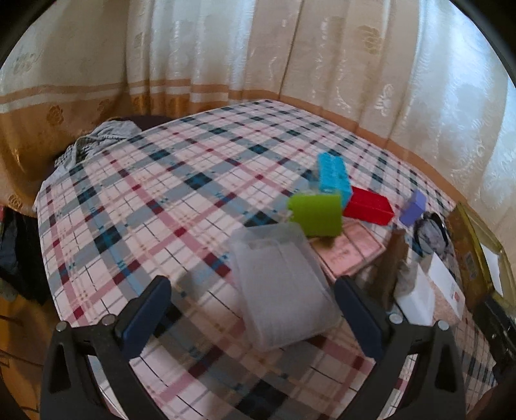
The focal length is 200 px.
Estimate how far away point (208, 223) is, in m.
0.161
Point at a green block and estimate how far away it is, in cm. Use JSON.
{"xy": [318, 213], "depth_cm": 13.7}
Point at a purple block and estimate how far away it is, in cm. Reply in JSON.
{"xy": [414, 207], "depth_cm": 17.9}
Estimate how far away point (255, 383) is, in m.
0.086
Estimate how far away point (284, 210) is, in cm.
18.4
